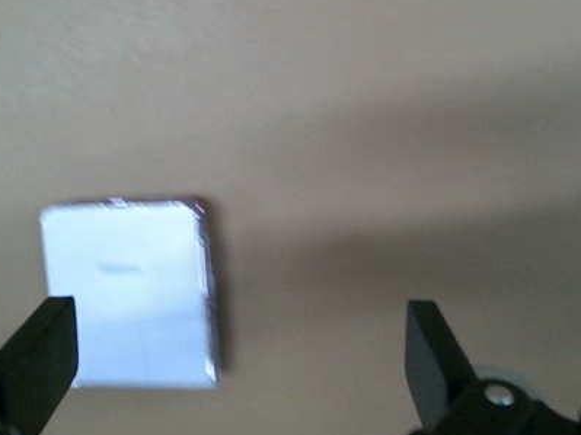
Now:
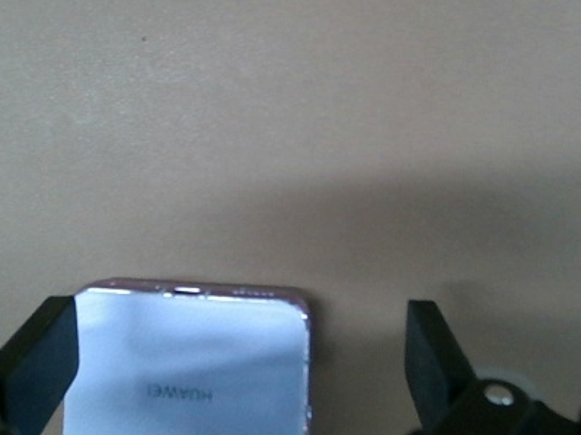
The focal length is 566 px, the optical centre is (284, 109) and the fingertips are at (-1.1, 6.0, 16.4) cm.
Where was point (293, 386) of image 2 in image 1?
[193, 270]
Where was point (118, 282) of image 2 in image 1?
[74, 202]
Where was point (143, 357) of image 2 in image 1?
[94, 250]
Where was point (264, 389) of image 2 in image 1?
[174, 272]
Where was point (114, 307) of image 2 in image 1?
[72, 221]
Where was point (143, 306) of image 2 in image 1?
[91, 219]
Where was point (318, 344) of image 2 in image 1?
[217, 236]
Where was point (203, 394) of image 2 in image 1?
[137, 272]
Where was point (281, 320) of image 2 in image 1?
[181, 220]
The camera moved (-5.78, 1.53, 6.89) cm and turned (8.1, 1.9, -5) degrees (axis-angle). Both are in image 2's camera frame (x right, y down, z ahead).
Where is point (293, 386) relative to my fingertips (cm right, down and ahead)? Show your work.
Same point in image 1: (193, 270)
Lens distortion: small
Without the rotation = (193, 270) rotated by (-8.1, -1.9, 5) degrees = (150, 352)
Parallax in x = 150 - 293 = -143 px
Pixels from centre = 150 - 284 = -134 px
Depth = (focal length * move right - pixels from centre * move ahead) / parallax = (566 * (-5.78) - (-134) * 6.89) / (-143) = (-3271.48 - (-923.26)) / (-143) = -2348.22 / (-143) = 16.4 cm
Right of the camera = (x - centre x) * depth / focal length = (293 - 284) * 16.4 / 566 = 0.3 cm
Down from the camera = (y - centre y) * depth / focal length = (386 - 109) * 16.4 / 566 = 8.0 cm
Offset = (right, down, depth) - fingertips = (0.3, 8.0, 16.4) - (-1.1, 6.0, 16.4) = (1.4, 2.0, 0.0) cm
Is that point where the fingertips would close? no
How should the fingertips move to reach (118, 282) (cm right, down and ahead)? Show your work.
Same point in image 1: (74, 202)
Lens distortion: small
Without the rotation = (74, 202) rotated by (-8.1, -1.9, 5) degrees = (34, 268)
Parallax in x = 34 - 118 = -84 px
Pixels from centre = 34 - 284 = -250 px
Depth = (focal length * move right - pixels from centre * move ahead) / parallax = (566 * (-5.78) - (-250) * 6.89) / (-84) = (-3271.48 - (-1722.5)) / (-84) = -1548.98 / (-84) = 18.4 cm
Right of the camera = (x - centre x) * depth / focal length = (118 - 284) * 18.4 / 566 = -5.4 cm
Down from the camera = (y - centre y) * depth / focal length = (282 - 109) * 18.4 / 566 = 5.6 cm
Offset = (right, down, depth) - fingertips = (-5.4, 5.6, 18.4) - (-1.1, 6.0, 16.4) = (-4.3, -0.4, 2.0) cm
Is that point where the fingertips would close? no
